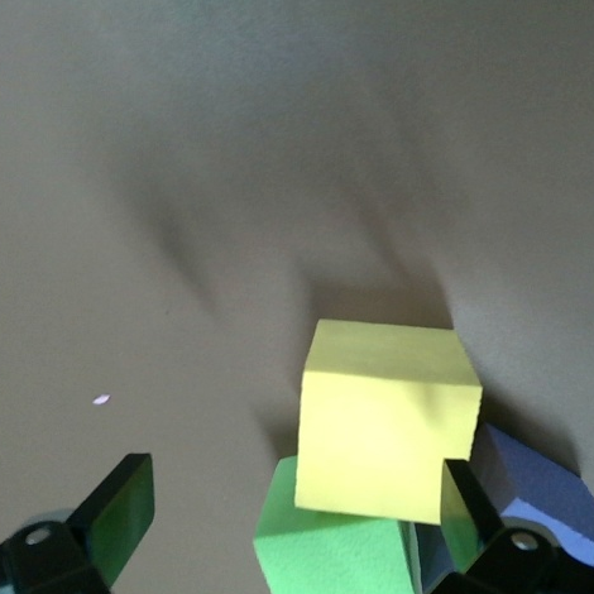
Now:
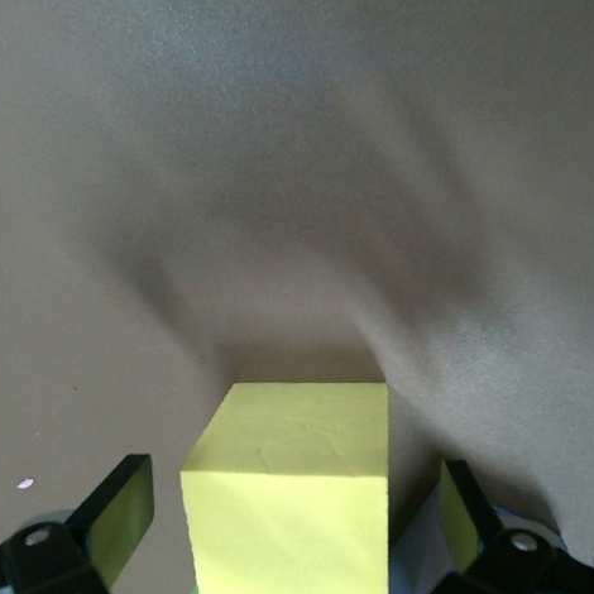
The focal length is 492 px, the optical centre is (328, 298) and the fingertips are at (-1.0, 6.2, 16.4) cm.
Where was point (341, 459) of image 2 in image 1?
[439, 374]
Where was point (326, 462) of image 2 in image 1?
[427, 374]
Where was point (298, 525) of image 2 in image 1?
[400, 425]
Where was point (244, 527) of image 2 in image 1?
[351, 425]
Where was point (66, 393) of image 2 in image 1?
[159, 316]
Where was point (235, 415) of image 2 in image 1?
[333, 340]
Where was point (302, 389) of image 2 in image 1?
[383, 328]
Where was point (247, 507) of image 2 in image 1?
[358, 406]
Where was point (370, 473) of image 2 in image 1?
[467, 383]
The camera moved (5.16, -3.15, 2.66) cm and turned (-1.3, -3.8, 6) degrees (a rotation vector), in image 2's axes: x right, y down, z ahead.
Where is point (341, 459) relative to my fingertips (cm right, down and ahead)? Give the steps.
Match in image 1: (439, 374)
Lens distortion: small
With the camera's turn undone = (439, 374) rotated by (1.3, 3.8, -6) degrees = (480, 350)
Disparity in x = 480 - 341 = 139 px
Pixels from centre = 480 - 328 = 152 px
Depth = (focal length * move right - pixels from centre * move ahead) / disparity = (492 * 5.16 - 152 * 2.66) / 139 = (2538.72 - 404.32) / 139 = 2134.4 / 139 = 15.4 cm
Right of the camera = (x - centre x) * depth / focal length = (341 - 328) * 15.4 / 492 = 0.4 cm
Down from the camera = (y - centre y) * depth / focal length = (459 - 298) * 15.4 / 492 = 5.0 cm
From the fingertips = (right, down, depth) - fingertips = (0.4, 5.0, 15.4) - (-1.0, 6.2, 16.4) = (1.4, -1.2, -1.0) cm
Would the fingertips close on that exact spot? maybe
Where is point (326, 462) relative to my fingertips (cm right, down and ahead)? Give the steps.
Match in image 1: (427, 374)
Lens distortion: small
With the camera's turn undone = (427, 374) rotated by (1.3, 3.8, -6) degrees = (468, 351)
Disparity in x = 468 - 326 = 142 px
Pixels from centre = 468 - 328 = 140 px
Depth = (focal length * move right - pixels from centre * move ahead) / disparity = (492 * 5.16 - 140 * 2.66) / 142 = (2538.72 - 372.4) / 142 = 2166.32 / 142 = 15.3 cm
Right of the camera = (x - centre x) * depth / focal length = (326 - 328) * 15.3 / 492 = -0.1 cm
Down from the camera = (y - centre y) * depth / focal length = (462 - 298) * 15.3 / 492 = 5.1 cm
From the fingertips = (right, down, depth) - fingertips = (-0.1, 5.1, 15.3) - (-1.0, 6.2, 16.4) = (0.9, -1.1, -1.1) cm
Would the fingertips close on that exact spot? maybe
